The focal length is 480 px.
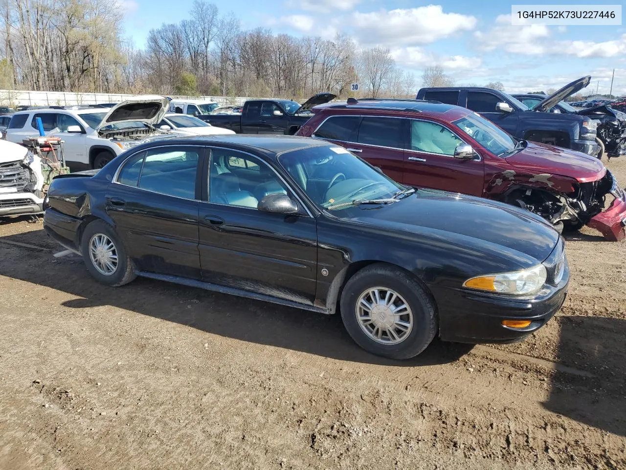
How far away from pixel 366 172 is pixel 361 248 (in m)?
1.38

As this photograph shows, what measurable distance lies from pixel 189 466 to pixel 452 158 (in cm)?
534

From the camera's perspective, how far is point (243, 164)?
14.3ft

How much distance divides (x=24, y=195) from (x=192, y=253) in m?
4.39

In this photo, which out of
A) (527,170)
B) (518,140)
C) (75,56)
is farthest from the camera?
(75,56)

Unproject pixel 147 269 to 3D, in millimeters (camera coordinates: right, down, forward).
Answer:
(-1662, 342, 4875)

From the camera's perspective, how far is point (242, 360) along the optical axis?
371cm

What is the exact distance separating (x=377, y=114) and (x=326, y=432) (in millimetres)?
5314

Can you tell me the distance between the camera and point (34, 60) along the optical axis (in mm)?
51969

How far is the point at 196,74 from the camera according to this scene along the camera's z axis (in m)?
72.8

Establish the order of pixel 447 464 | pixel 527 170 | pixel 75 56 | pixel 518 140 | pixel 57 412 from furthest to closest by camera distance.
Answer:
pixel 75 56, pixel 518 140, pixel 527 170, pixel 57 412, pixel 447 464

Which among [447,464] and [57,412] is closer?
[447,464]

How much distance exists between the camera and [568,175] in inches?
244

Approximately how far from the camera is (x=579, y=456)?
2645mm

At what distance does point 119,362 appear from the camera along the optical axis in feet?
12.1

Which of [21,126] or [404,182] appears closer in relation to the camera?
[404,182]

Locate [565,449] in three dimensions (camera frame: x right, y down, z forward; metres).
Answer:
(1.41, 1.19, 2.69)

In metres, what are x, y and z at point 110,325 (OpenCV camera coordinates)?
(-1.80, 0.81, 4.31)

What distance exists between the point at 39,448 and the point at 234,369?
1284 mm

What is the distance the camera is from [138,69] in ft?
223

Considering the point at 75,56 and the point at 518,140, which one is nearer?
the point at 518,140

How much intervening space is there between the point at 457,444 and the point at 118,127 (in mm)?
9254

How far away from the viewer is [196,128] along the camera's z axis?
41.8 feet
